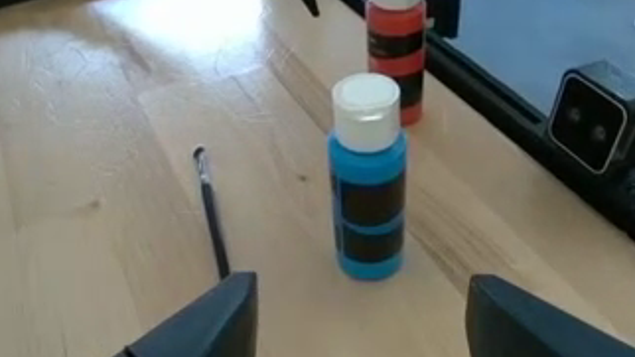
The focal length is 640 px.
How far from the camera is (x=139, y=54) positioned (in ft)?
1.61

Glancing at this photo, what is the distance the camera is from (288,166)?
380 mm

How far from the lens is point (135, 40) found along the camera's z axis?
50.7 centimetres

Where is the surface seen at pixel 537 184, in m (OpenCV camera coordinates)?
(0.121, 0.003, 0.355)

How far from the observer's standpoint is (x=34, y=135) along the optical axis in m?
0.42

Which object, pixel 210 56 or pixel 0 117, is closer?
pixel 0 117

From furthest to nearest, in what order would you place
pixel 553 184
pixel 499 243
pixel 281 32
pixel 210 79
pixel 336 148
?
1. pixel 281 32
2. pixel 210 79
3. pixel 553 184
4. pixel 499 243
5. pixel 336 148

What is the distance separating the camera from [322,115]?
0.42m

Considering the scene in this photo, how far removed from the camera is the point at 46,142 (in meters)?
0.41

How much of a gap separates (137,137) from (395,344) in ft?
0.72

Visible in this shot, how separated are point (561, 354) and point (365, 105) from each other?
182mm

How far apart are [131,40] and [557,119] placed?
329mm

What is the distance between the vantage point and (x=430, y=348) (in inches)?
11.05

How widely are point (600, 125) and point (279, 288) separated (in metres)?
0.18

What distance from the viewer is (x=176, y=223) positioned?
349mm

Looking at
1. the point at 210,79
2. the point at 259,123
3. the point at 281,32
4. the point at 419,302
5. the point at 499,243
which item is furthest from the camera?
the point at 281,32

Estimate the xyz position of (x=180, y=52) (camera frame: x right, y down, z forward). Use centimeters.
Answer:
(-10.5, -9.6, 48.6)

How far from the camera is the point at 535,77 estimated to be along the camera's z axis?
182.1 centimetres

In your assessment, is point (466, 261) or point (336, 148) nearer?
point (336, 148)

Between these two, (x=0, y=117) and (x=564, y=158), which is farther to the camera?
(x=0, y=117)

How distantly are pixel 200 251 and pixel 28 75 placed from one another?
24.1 cm

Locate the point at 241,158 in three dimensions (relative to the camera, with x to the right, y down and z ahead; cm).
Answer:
(-4.6, -1.2, 38.7)

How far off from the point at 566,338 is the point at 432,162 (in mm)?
298
